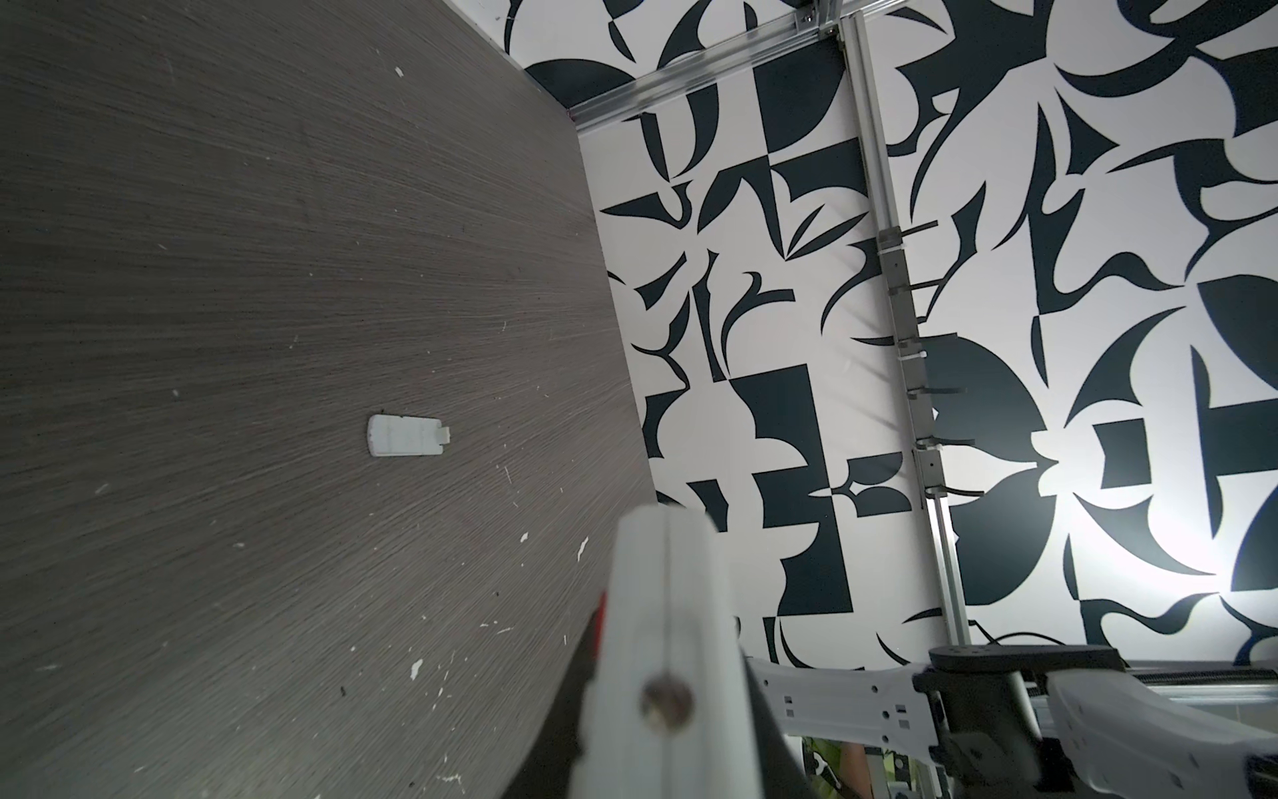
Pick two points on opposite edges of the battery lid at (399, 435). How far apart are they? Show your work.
Real size ~ 5.8 cm
Edge pixels: (367, 435), (450, 435)
Size in pixels = 450 - 367 = 83 px
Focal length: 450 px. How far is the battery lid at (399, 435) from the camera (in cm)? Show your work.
Distance = focal length * real size / size in pixels = 450 * 5.8 / 83 = 31.4 cm
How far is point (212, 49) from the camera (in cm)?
23.8
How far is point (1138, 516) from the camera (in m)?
0.67
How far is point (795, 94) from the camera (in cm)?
70.6
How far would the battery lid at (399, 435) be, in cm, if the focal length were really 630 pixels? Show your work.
Distance = focal length * real size / size in pixels = 630 * 5.8 / 83 = 44.0 cm
